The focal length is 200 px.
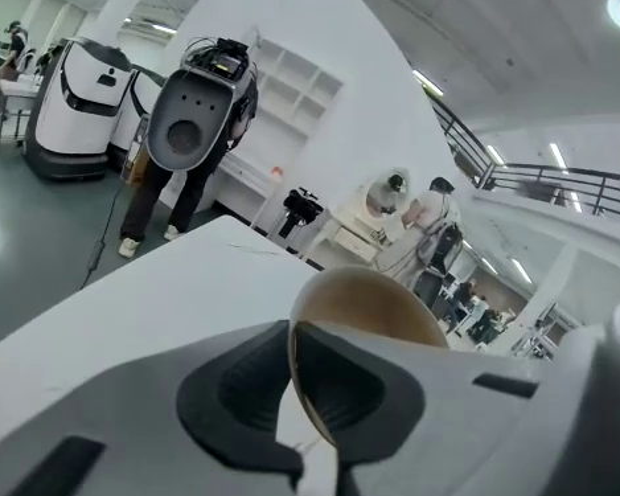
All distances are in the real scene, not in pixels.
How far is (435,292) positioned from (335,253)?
1.045 meters

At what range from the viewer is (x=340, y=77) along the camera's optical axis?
64.11 inches

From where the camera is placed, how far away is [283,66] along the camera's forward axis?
1509mm

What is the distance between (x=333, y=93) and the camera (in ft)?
5.436

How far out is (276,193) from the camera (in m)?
2.066

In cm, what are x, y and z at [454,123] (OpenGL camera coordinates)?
(321.7, 260.7, -338.0)

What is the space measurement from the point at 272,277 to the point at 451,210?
1.574 m

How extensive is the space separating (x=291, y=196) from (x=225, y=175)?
2.593 feet

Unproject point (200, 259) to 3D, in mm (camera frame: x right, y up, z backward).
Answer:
(-178, -22, -298)

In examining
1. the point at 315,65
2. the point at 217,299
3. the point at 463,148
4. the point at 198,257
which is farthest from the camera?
the point at 463,148

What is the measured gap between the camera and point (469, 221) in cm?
413.4

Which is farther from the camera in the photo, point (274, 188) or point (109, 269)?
point (274, 188)

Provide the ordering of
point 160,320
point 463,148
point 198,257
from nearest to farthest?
point 160,320 < point 198,257 < point 463,148

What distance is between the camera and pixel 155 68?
1.318 meters

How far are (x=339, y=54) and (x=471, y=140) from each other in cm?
397.0

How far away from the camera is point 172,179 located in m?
1.366

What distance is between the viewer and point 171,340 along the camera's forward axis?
172mm

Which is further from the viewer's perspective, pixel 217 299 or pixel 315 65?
pixel 315 65

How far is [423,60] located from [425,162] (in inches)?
203.36

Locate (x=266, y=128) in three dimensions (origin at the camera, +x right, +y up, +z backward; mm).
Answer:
(-441, 1231, -1813)

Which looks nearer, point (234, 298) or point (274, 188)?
point (234, 298)

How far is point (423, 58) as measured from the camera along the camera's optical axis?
390.5cm

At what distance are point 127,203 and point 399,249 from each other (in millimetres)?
2249
